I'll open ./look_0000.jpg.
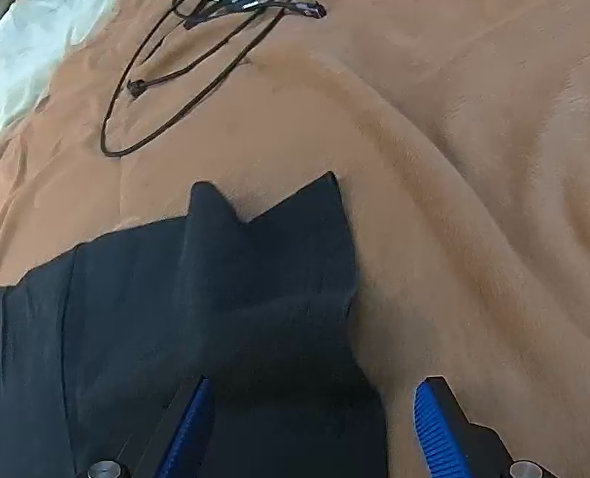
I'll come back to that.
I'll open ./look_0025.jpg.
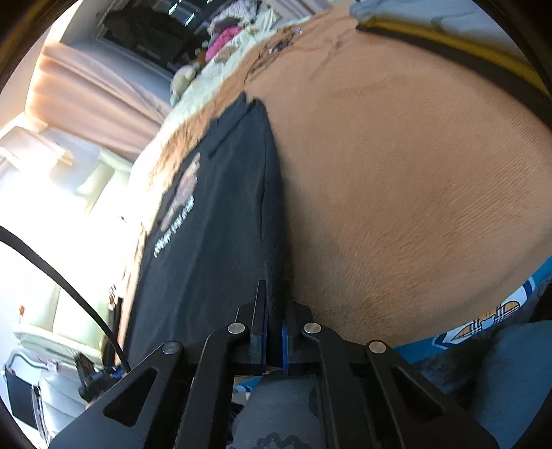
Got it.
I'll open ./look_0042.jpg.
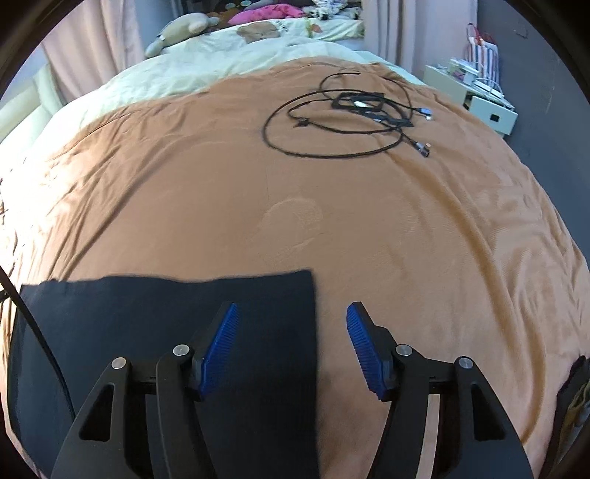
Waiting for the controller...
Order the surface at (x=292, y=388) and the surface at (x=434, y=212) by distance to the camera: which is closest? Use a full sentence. In the depth comparison of the surface at (x=292, y=388) and the surface at (x=434, y=212), the closer one is the surface at (x=292, y=388).
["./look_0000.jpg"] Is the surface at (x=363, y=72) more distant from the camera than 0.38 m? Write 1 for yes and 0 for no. 0
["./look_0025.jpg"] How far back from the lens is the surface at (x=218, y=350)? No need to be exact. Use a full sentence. The depth of the surface at (x=218, y=350) is 0.06 m.
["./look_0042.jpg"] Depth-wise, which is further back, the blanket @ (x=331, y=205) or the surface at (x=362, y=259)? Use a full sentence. As for the blanket @ (x=331, y=205) and the surface at (x=362, y=259), the farther away is the blanket @ (x=331, y=205).
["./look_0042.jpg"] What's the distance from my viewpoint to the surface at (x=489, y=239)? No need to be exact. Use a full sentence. Looking through the camera, the surface at (x=489, y=239) is about 0.18 m away.
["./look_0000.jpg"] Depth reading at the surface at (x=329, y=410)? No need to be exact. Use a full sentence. Seen from the camera, the surface at (x=329, y=410) lies at a depth of 0.13 m.
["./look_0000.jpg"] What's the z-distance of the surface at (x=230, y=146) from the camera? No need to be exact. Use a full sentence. The z-distance from the camera to the surface at (x=230, y=146) is 0.26 m.
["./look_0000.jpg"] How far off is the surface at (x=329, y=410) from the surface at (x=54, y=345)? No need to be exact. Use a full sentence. The surface at (x=54, y=345) and the surface at (x=329, y=410) sit about 0.21 m from each other.
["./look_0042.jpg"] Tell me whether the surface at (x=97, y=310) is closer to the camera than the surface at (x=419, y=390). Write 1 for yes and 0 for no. 0
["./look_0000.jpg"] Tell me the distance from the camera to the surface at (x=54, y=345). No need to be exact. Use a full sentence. The surface at (x=54, y=345) appears at a camera distance of 0.27 m.
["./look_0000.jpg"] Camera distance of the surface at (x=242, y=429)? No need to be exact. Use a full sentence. The camera's distance to the surface at (x=242, y=429) comes out to 0.14 m.
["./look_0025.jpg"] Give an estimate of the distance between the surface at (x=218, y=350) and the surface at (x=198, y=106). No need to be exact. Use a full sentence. The surface at (x=218, y=350) and the surface at (x=198, y=106) are 1.20 m apart.
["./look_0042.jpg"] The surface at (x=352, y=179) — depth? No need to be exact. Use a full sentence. The distance between the lens and the surface at (x=352, y=179) is 0.23 m.
